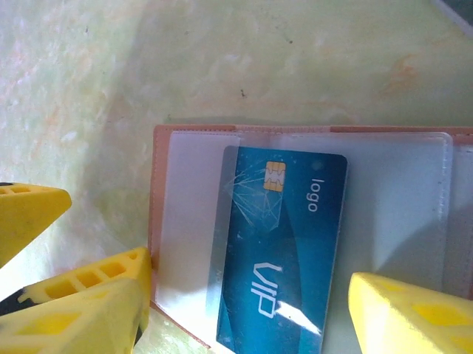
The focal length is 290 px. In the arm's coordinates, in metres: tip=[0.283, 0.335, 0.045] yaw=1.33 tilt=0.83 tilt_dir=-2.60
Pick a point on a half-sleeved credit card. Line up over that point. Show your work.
Half-sleeved credit card: pixel (284, 243)
Spot straight below the gripper: (279, 276)
Gap right in the picture ~ 0.003 m
Gap up in the picture ~ 0.013 m
Picture right, in the arm's axes = (cos(yaw), sin(yaw)) = (cos(1.33), sin(1.33)) = (0.238, 0.971)
Picture up, in the arm's axes = (-sin(yaw), cos(yaw)) = (-0.971, 0.238)
Move = gap right * picture right + gap up * picture up = 0.003 * (0.238, 0.971) + 0.013 * (-0.971, 0.238) = (-0.012, 0.006) m
Goal = tip + move = (0.283, 0.335) + (-0.012, 0.006) = (0.271, 0.341) m
Length of the move = sqrt((-0.012)**2 + 0.006**2) = 0.013 m
Already lined up (within 0.02 m)? 0.013 < 0.02, so yes
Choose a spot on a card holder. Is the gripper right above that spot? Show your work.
Card holder: pixel (157, 192)
Spot straight below the gripper: (279, 276)
Gap right in the picture ~ -0.081 m
Gap up in the picture ~ 0.038 m
Picture right, in the arm's axes = (cos(yaw), sin(yaw)) = (cos(1.33), sin(1.33)) = (0.238, 0.971)
Picture up, in the arm's axes = (-sin(yaw), cos(yaw)) = (-0.971, 0.238)
Move = gap right * picture right + gap up * picture up = -0.081 * (0.238, 0.971) + 0.038 * (-0.971, 0.238) = (-0.056, -0.070) m
Goal = tip + move = (0.283, 0.335) + (-0.056, -0.070) = (0.227, 0.265) m
Length of the move = sqrt((-0.056)**2 + (-0.070)**2) = 0.090 m
Lined up (within 0.02 m)? 0.090 >= 0.02, so no
